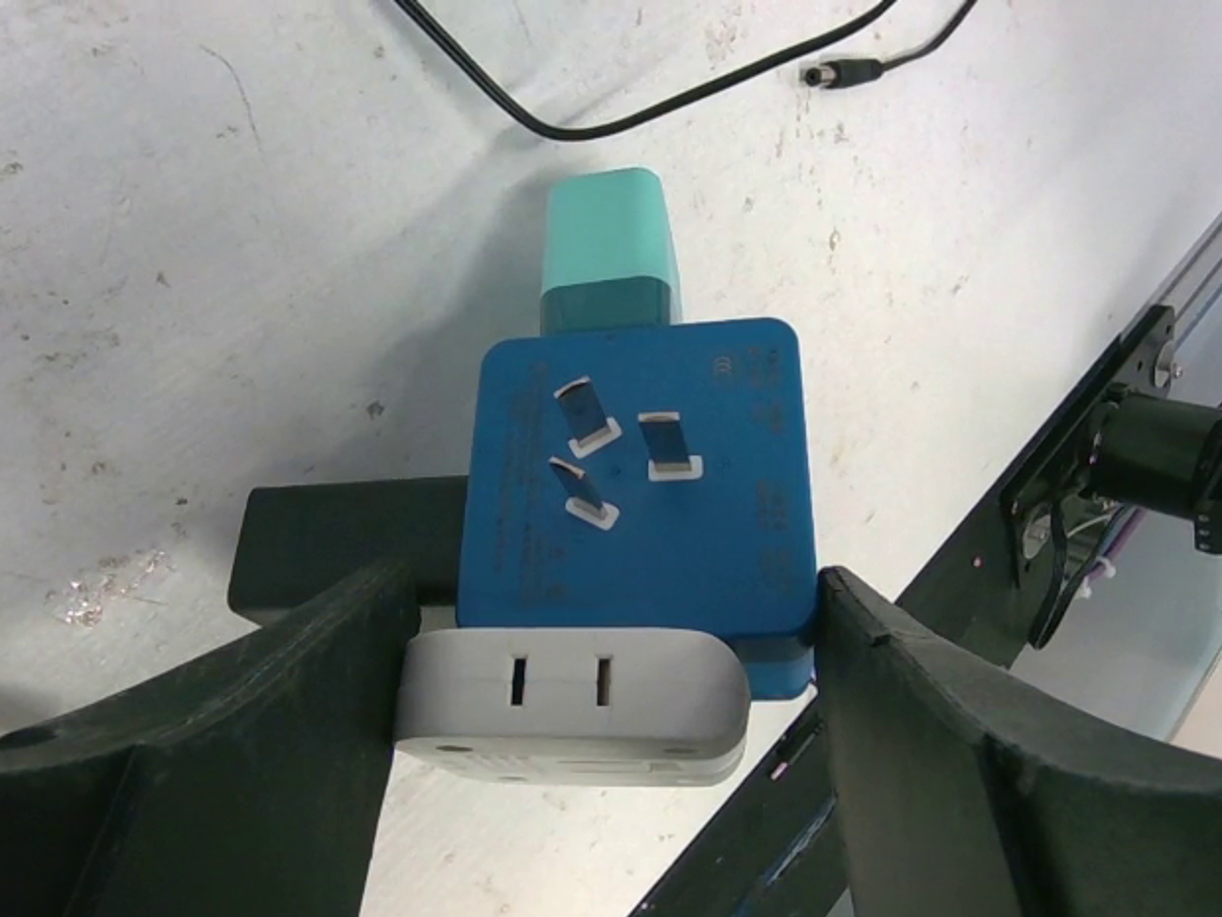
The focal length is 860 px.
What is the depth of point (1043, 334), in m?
0.422
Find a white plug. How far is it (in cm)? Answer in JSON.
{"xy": [533, 705], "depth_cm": 12.4}
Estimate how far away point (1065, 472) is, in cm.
46.7
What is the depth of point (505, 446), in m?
0.150
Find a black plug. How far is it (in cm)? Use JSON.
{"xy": [840, 73], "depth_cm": 26.6}
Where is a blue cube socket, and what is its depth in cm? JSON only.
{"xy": [637, 503], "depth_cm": 14.2}
